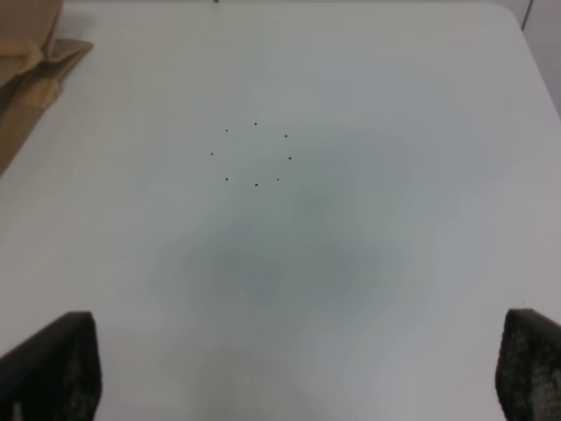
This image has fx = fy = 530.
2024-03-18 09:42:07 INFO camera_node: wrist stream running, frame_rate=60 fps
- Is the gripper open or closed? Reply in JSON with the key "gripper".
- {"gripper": "open"}
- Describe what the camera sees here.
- The view looks down on a pale, smooth tabletop that is mostly empty, with a small ring of dark marks on it. Something brown that looks like paper or cardboard sits at the upper left edge. Two dark, blurry gripper fingers show in the lower corners.
- Range to the point @ (22, 79)? No need to be exact.
- 574 mm
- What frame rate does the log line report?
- 60 fps
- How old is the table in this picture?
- The photo can't show how old the table is, so I can't tell.
- Estimate the distance from the camera to the spot at pixel (409, 120). No need to be exact.
- 558 mm
